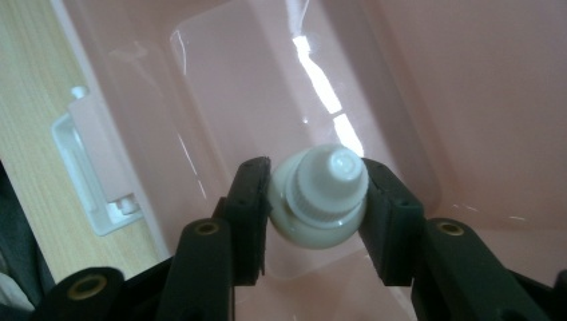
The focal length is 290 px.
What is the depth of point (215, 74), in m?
0.213
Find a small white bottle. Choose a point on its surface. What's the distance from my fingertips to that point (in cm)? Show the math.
Where the fingertips would meet: at (305, 182), depth ≈ 11.2 cm
Small white bottle: at (321, 197), depth ≈ 7.5 cm
Ahead = object depth - fingertip depth = 7.5 - 11.2 = -3.7 cm
Right of the fingertips ≈ 0.1 cm
Down from the fingertips ≈ 0.1 cm
Straight-line distance = sqrt(ahead^2 + right^2 + down^2) = sqrt((-3.7)^2 + 0.1^2 + 0.1^2) = 3.7 cm
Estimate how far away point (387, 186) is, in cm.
8.2
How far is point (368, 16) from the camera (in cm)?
21.4
